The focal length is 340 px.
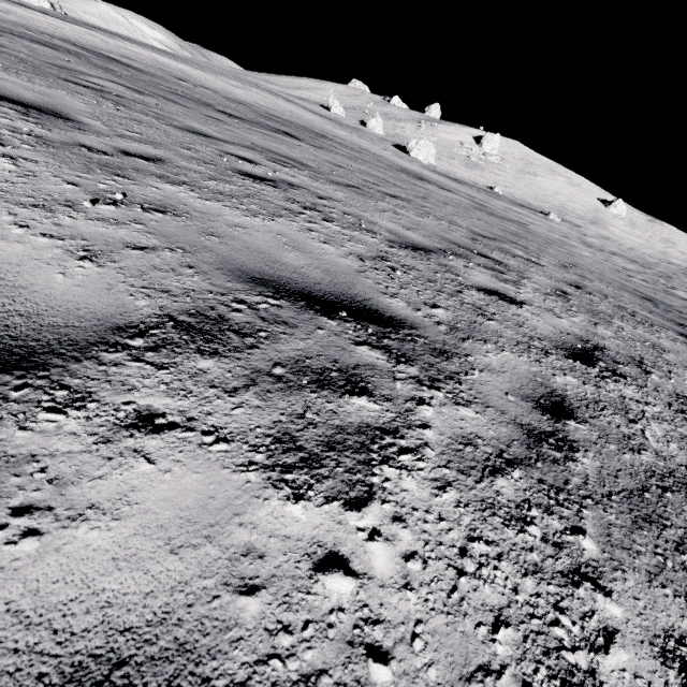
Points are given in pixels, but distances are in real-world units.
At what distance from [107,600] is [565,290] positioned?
21.2ft

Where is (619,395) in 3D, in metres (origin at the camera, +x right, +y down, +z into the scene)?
(2.04, 0.38, 2.54)

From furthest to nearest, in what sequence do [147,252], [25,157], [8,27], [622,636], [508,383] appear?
[8,27] → [25,157] → [508,383] → [147,252] → [622,636]

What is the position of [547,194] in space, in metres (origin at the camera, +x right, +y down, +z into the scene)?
(31.01, -22.55, 52.09)

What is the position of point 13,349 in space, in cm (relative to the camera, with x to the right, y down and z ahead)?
(-110, 2, 114)

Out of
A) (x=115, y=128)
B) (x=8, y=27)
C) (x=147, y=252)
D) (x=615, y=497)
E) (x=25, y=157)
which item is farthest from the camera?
(x=8, y=27)

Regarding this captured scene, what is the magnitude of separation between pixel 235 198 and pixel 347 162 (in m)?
8.22

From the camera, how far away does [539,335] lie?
308cm

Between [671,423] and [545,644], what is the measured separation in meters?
2.35

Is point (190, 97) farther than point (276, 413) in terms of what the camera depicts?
Yes

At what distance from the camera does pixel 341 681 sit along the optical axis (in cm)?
74

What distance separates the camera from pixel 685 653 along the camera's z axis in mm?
1007

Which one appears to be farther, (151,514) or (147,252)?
(147,252)

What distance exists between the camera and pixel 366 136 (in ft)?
118

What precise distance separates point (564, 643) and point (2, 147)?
3987mm

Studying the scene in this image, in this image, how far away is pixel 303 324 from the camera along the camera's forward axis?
1.80m

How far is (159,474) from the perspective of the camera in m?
0.96

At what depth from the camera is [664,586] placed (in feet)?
3.87

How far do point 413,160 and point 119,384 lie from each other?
39.0m

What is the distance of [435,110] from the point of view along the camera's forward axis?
239 feet

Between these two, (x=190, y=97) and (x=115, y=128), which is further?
(x=190, y=97)

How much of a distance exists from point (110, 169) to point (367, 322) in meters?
2.50

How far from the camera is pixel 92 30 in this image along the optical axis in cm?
2022
